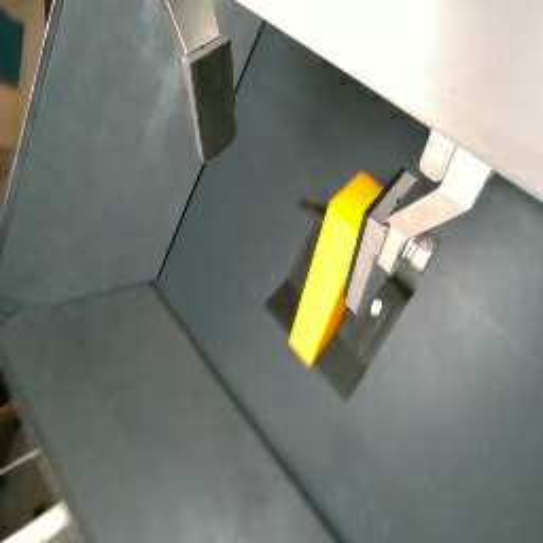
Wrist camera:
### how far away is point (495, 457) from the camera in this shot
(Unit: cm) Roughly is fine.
approximately 31 cm

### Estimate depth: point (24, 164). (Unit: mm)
approximately 427 mm

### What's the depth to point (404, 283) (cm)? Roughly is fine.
approximately 35 cm

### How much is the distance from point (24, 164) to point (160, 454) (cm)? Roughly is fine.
approximately 33 cm

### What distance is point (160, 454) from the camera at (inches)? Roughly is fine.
approximately 16 in

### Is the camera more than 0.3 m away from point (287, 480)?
yes

